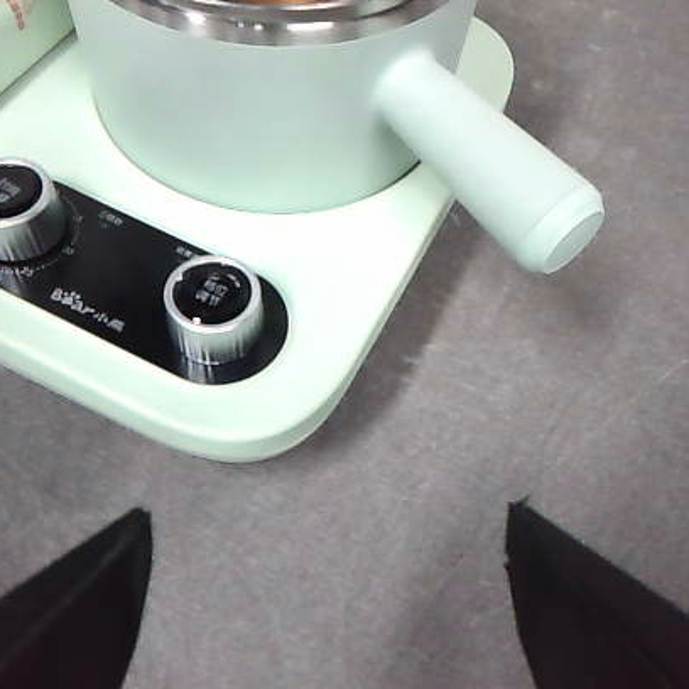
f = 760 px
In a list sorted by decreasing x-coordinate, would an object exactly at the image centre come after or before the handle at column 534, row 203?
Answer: after
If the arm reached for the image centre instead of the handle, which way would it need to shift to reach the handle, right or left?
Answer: right
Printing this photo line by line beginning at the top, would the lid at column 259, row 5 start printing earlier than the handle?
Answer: yes
